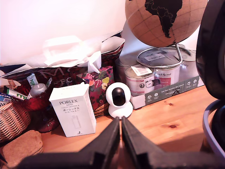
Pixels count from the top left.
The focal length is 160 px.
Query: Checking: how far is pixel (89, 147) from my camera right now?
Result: 84mm
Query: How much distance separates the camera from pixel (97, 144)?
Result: 87mm
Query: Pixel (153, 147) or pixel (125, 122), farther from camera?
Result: pixel (125, 122)
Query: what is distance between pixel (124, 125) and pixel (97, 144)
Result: 29mm
